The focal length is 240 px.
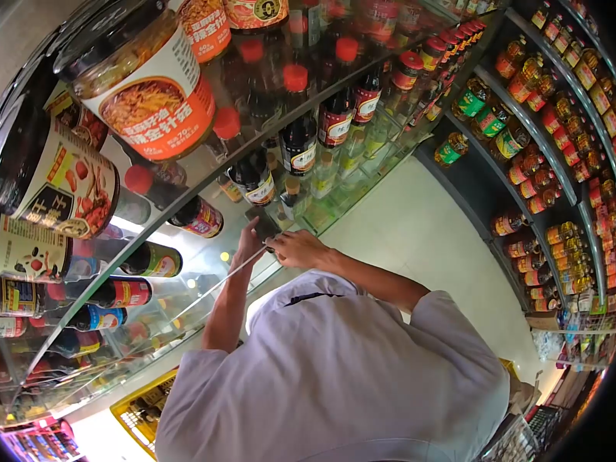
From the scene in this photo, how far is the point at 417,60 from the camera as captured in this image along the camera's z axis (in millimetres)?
399

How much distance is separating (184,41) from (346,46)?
24.1 centimetres

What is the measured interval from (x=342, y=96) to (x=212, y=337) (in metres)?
0.494

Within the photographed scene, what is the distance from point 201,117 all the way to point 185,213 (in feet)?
0.716

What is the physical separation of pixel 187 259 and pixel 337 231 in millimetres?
948

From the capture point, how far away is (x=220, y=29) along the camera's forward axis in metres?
0.122

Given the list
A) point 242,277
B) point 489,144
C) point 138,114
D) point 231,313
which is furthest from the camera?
point 489,144

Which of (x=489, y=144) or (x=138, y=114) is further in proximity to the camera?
(x=489, y=144)

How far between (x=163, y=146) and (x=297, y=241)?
1.312ft

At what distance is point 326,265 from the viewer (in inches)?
19.49

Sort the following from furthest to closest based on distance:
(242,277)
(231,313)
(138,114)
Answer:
(242,277) → (231,313) → (138,114)

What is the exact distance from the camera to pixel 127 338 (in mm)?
576

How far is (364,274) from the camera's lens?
1.535 feet

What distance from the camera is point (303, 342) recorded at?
30.4cm

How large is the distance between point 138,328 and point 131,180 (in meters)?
0.725

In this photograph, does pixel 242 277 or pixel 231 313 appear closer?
pixel 231 313

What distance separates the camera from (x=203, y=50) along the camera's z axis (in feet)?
0.418

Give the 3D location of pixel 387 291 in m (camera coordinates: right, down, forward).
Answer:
(0.162, 0.124, 0.453)

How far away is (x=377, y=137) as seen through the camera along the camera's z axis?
26.15 inches

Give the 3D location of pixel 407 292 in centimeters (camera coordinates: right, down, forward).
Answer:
(20.4, 12.9, 44.3)

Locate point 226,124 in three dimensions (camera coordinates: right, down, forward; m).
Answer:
(-0.083, -0.109, 0.215)

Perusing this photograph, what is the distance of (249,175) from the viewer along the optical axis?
323mm
